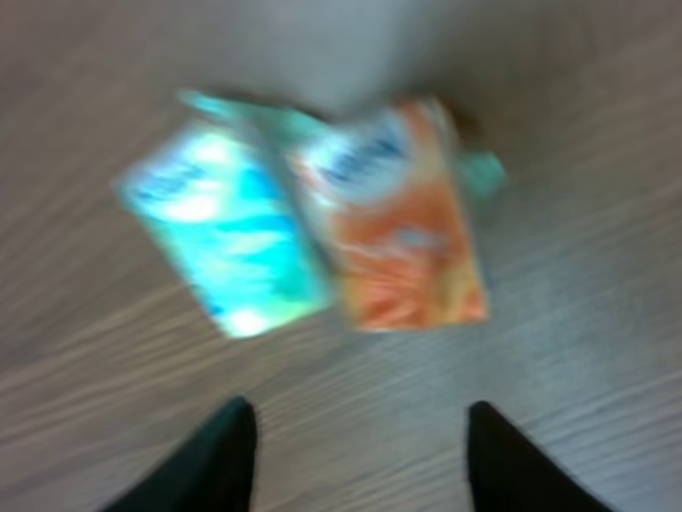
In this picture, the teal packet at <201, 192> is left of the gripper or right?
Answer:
left
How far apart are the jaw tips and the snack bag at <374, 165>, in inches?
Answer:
3.1 in
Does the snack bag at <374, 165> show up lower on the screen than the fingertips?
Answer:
no
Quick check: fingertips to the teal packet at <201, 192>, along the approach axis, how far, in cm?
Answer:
8.0 cm
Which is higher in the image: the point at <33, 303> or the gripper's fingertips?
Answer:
the point at <33, 303>
